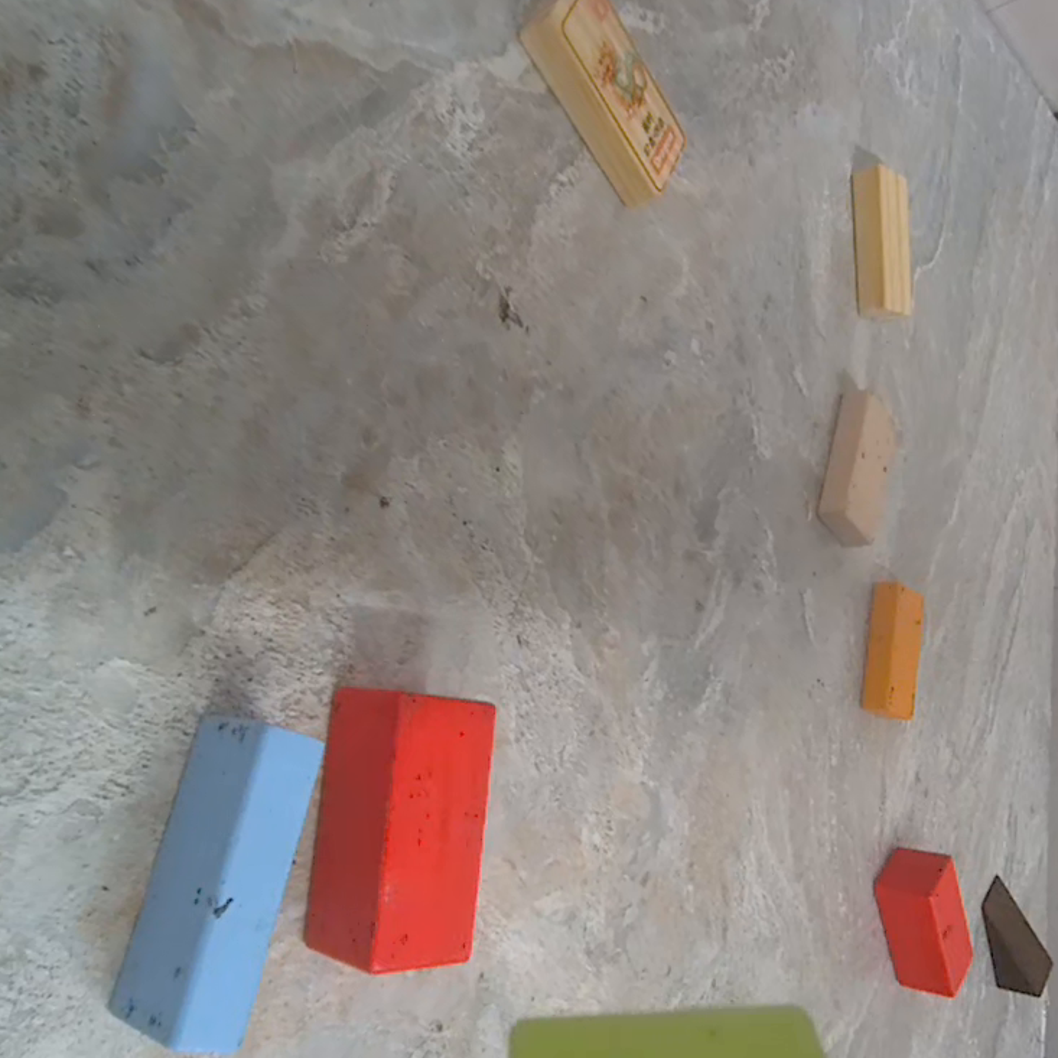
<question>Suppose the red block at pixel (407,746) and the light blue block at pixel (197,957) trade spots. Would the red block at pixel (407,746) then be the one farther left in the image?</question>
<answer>yes</answer>
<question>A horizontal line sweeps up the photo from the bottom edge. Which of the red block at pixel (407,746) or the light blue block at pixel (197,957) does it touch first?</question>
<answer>the light blue block</answer>
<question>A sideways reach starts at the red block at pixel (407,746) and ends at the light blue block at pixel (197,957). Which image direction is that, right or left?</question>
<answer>left</answer>
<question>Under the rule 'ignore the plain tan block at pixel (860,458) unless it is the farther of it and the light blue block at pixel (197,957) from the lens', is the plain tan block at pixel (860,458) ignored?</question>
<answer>no</answer>
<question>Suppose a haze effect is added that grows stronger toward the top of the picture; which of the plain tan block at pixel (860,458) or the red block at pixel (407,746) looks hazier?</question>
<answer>the plain tan block</answer>
